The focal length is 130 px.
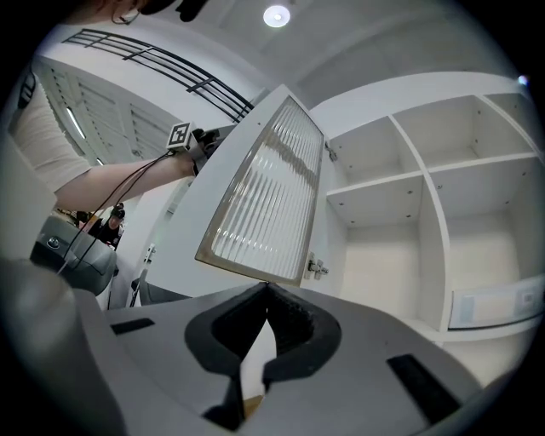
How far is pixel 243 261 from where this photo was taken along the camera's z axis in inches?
7.51

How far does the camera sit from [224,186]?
186 mm

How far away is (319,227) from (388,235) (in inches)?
11.22

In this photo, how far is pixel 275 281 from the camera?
223 mm

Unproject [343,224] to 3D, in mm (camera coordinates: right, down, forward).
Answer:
(276, 24, 460)

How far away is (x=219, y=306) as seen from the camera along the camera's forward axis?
62 mm

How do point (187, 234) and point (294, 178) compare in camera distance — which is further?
point (294, 178)

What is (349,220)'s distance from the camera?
441 mm

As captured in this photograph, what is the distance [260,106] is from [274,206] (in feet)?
0.85

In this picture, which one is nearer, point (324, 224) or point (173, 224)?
point (173, 224)

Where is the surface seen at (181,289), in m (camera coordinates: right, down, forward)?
(-0.113, 0.090, 0.129)

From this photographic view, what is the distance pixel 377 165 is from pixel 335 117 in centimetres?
92.9

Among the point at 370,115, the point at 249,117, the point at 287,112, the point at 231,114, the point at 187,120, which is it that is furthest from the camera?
the point at 231,114

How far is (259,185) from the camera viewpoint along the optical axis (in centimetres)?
22.9

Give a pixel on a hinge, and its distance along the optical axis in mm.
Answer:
(317, 267), 295 mm

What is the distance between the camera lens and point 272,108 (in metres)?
0.29

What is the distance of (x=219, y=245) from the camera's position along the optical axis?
0.560 feet

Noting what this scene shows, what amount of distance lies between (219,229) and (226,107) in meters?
2.39
